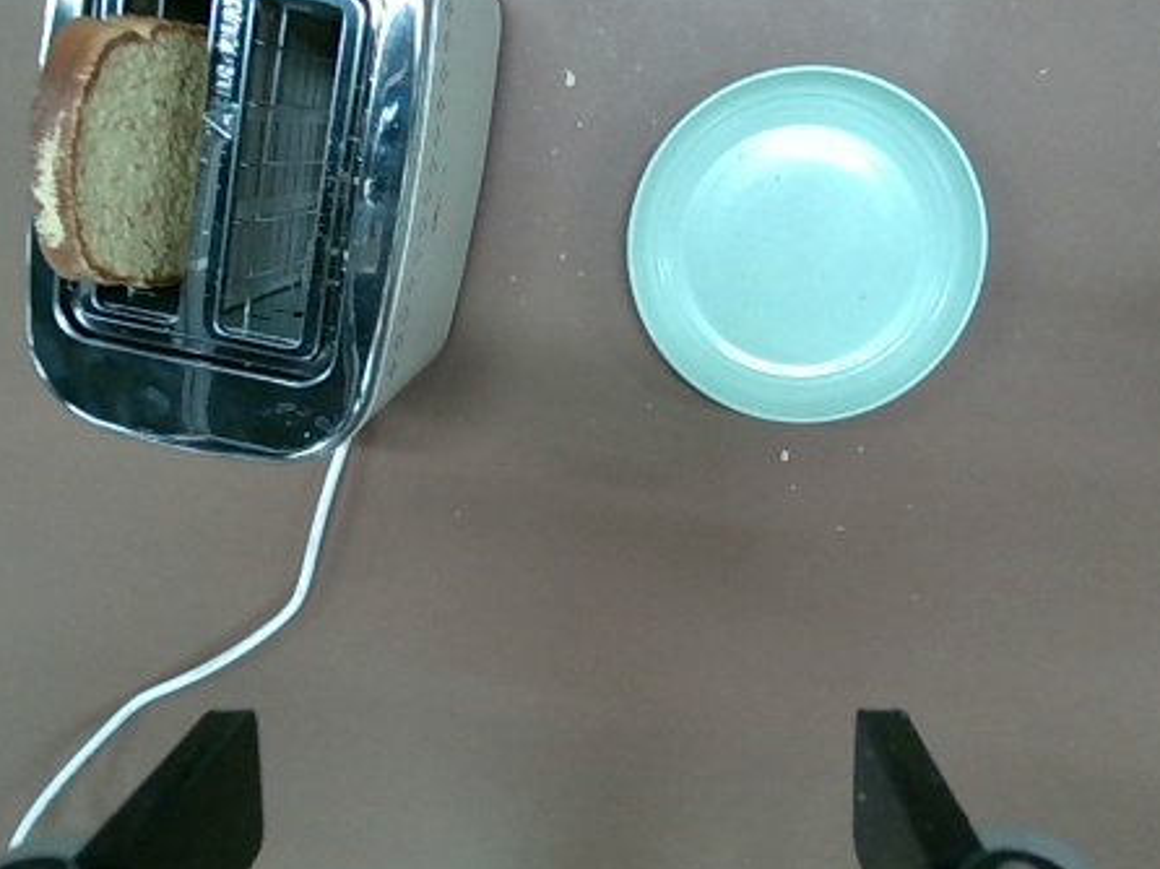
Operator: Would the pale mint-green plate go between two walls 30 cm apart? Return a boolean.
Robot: True
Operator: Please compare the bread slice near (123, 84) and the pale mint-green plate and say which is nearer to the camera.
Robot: The bread slice.
